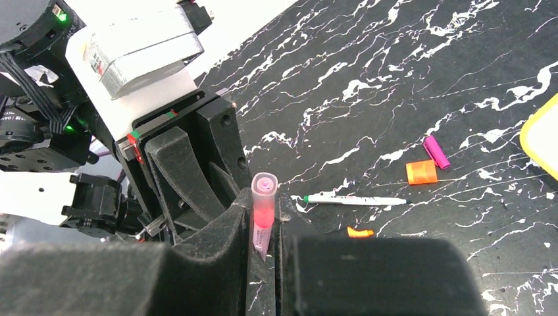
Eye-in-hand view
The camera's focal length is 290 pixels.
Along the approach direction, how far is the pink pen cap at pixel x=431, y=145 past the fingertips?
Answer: 14.7 cm forward.
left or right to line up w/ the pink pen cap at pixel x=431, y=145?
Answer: Right, I think.
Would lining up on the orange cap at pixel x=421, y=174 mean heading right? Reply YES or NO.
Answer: YES.
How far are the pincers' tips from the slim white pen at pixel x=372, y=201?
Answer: 23.7 cm away.
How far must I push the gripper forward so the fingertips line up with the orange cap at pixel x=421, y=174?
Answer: The orange cap at pixel x=421, y=174: 11.5 cm.
